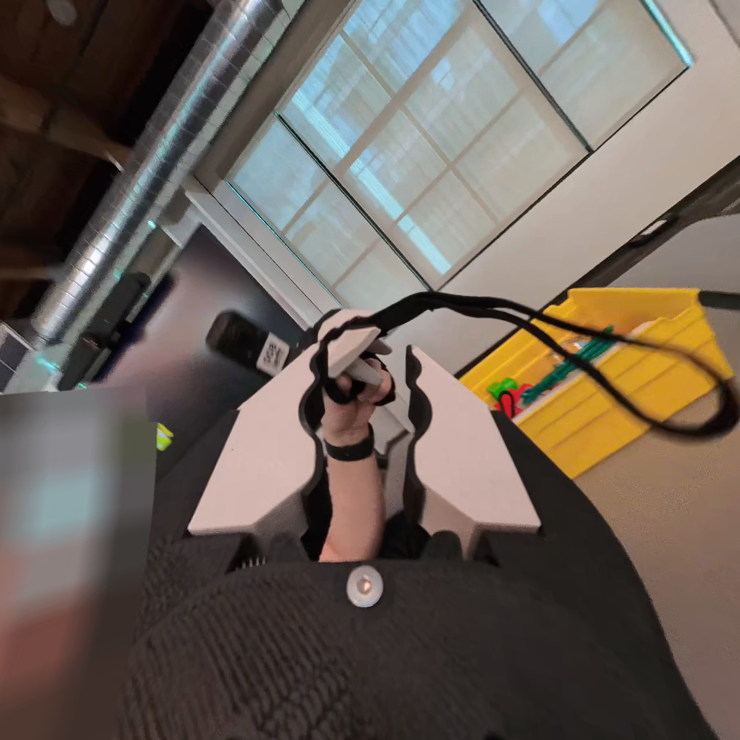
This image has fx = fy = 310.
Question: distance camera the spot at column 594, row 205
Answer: 8 ft

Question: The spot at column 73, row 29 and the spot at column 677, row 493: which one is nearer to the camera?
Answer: the spot at column 677, row 493

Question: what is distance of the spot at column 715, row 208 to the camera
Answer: 7 ft

